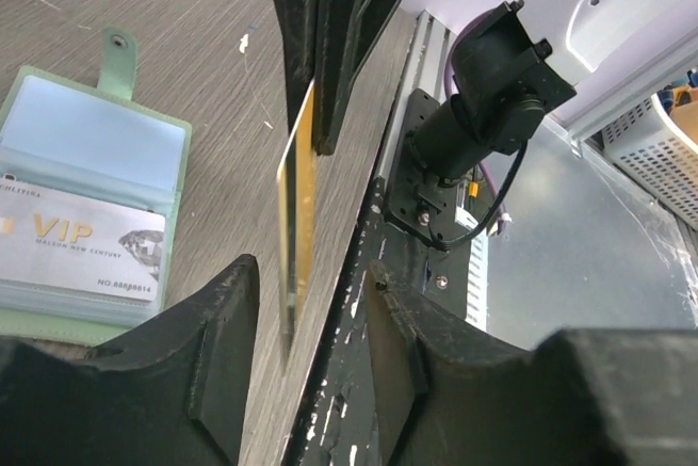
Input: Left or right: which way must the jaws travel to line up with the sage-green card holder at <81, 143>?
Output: left
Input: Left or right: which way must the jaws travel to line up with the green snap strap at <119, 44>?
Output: left
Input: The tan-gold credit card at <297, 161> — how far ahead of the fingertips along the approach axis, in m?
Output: ~0.012 m
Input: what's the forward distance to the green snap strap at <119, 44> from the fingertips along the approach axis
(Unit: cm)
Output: ~17.6 cm
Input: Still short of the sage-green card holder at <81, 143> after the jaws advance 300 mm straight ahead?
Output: no
